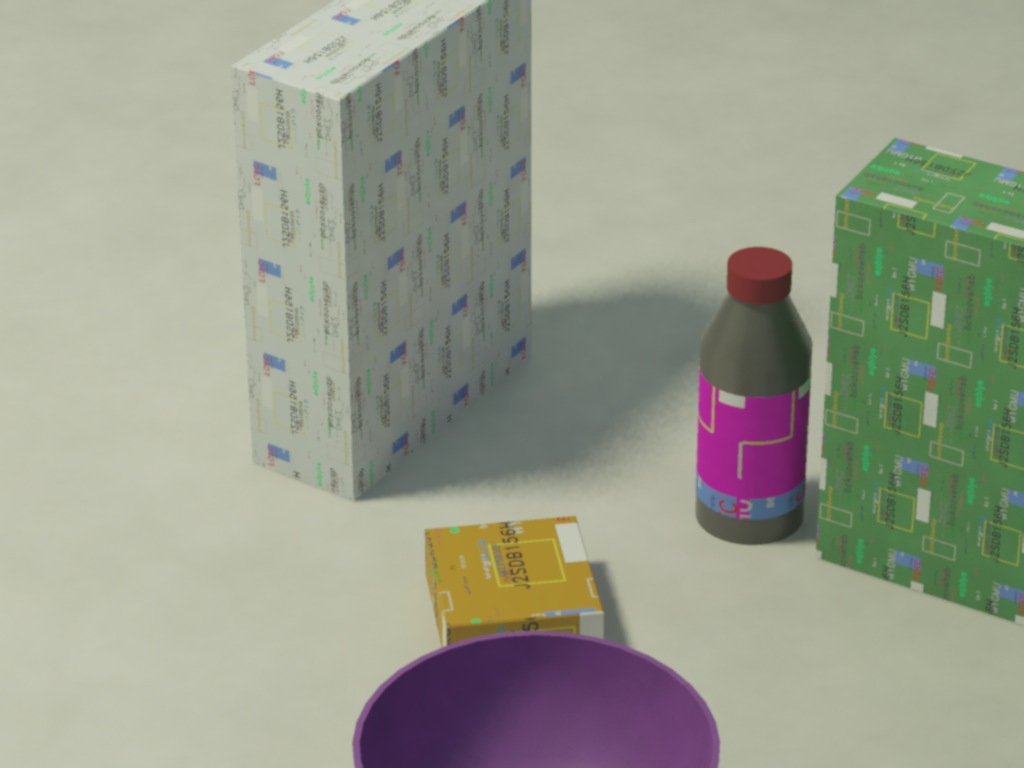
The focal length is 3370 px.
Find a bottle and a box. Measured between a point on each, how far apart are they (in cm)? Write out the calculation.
Bottle: at (753, 405), depth ≈ 155.8 cm
Box: at (382, 228), depth ≈ 157.8 cm
Gap across the image ≈ 19.1 cm
Depth gap = 157.8 − 155.8 = 2.0 cm
Total distance = √(gap across the image² + depth gap²) = √(19.1² + 2.0²) = 19.2 cm
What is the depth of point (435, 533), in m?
1.563
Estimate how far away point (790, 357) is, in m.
1.551
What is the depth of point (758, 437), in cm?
156.7
